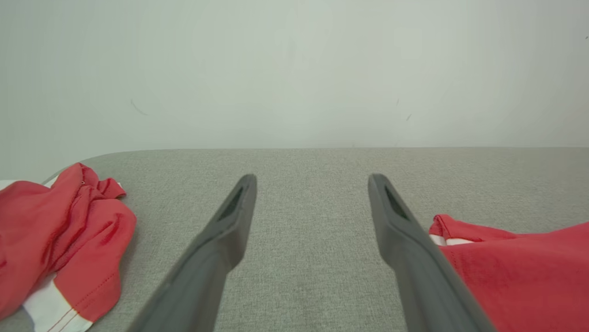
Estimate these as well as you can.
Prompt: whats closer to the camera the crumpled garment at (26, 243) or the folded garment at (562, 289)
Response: folded garment

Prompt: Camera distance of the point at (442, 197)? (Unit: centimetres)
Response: 31.9

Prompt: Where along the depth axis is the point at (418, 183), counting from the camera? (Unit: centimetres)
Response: 34.6

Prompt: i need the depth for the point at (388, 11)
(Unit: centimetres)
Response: 49.4

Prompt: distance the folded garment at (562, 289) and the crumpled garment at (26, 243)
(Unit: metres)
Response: 0.400

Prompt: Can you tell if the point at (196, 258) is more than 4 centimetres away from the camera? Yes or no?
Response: Yes.

